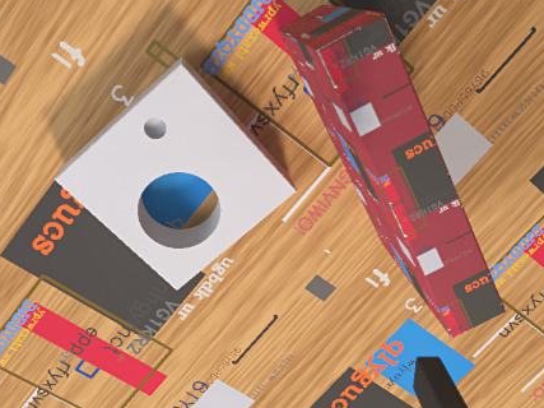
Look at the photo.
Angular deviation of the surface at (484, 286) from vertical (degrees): 89 deg
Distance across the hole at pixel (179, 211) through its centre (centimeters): 3 centimetres
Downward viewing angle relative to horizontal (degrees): 66 deg
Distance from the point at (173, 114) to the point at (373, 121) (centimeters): 8 centimetres
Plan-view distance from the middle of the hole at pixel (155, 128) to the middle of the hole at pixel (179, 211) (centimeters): 3 centimetres
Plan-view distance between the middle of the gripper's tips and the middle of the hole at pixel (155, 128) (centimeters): 4 centimetres
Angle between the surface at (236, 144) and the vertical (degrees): 90 deg
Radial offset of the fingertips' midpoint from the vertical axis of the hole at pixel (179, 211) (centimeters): 1 centimetre
